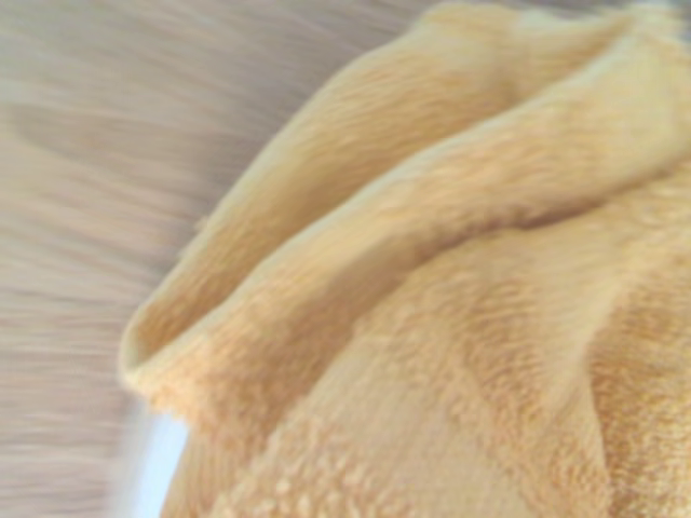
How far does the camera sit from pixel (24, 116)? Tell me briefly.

17.7 cm from the camera.

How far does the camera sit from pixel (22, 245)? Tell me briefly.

17.7 cm from the camera.

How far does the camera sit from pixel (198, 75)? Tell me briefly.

18.2 cm from the camera.

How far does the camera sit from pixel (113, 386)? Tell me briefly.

17.9 cm from the camera.

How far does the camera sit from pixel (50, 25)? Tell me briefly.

17.8 cm from the camera.

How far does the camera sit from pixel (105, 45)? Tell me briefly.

18.0 cm from the camera.

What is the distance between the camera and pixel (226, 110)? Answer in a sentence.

It's about 18.3 cm away.

